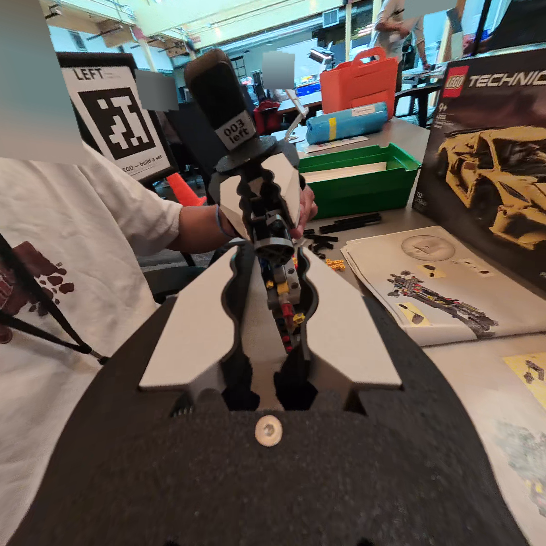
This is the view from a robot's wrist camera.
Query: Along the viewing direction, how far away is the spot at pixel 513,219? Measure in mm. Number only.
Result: 336
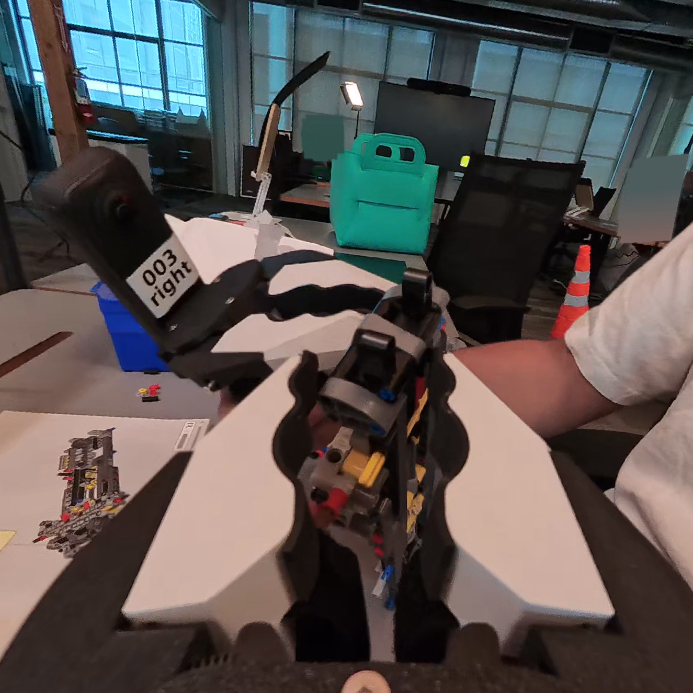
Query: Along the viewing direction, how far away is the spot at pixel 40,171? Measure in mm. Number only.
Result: 5260
